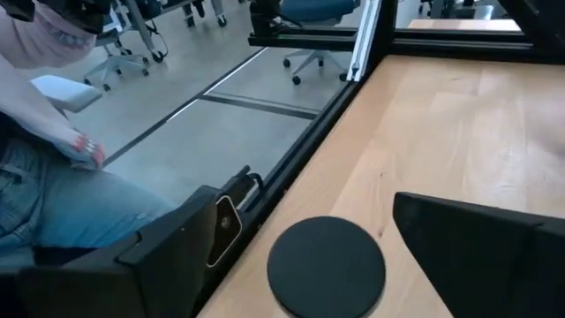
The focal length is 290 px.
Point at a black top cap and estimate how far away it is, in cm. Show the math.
Position in the image: (327, 264)
Endpoints: (267, 267), (385, 267)
Span in pixels = 385 − 267 = 118 px
True span ≈ 4.5 cm
Distance from the camera = focal length × true span / span in pixels = 290 × 4.5 / 118 = 11.1 cm
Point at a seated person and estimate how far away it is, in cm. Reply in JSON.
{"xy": [44, 177], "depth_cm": 65.2}
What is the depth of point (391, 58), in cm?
47.6
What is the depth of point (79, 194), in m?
0.660
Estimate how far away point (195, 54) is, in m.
2.967
